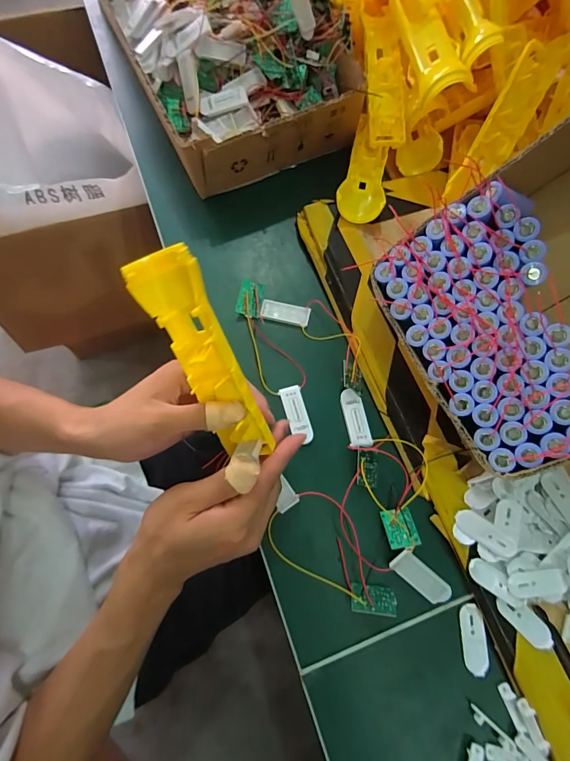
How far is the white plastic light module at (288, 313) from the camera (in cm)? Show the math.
Edge pixels: (260, 309), (309, 319)
Physical size ≈ 5.3 cm
Size in the image = √((309 − 260)² + (319 − 309)²) = 50 px
Focal length ≈ 380 px
Depth = focal length × physical size ÷ size in the image = 380 × 5.3 ÷ 50 = 40.3 cm
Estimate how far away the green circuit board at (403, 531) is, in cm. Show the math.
Edge pixels: (393, 509), (405, 548)
Physical size ≈ 3.6 cm
Size in the image = √((405 − 393)² + (548 − 509)²) = 41 px
Depth = focal length × physical size ÷ size in the image = 380 × 3.6 ÷ 41 = 33.4 cm
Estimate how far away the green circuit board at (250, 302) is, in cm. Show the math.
Edge pixels: (254, 281), (246, 317)
Physical size ≈ 3.8 cm
Size in the image = √((254 − 246)² + (317 − 281)²) = 37 px
Depth = focal length × physical size ÷ size in the image = 380 × 3.8 ÷ 37 = 39.0 cm
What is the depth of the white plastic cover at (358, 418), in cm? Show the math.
Edge pixels: (348, 387), (362, 448)
Physical size ≈ 6.0 cm
Size in the image = √((362 − 348)² + (448 − 387)²) = 63 px
Depth = focal length × physical size ÷ size in the image = 380 × 6.0 ÷ 63 = 36.2 cm
